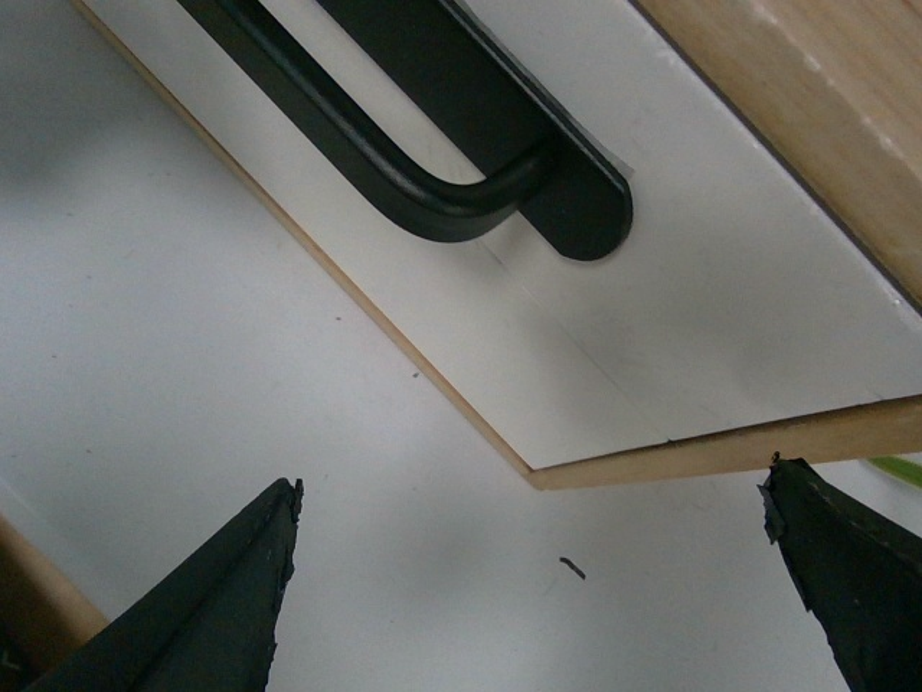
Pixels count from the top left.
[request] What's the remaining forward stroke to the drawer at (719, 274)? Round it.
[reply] roughly 1 in
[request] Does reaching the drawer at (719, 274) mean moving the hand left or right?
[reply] right
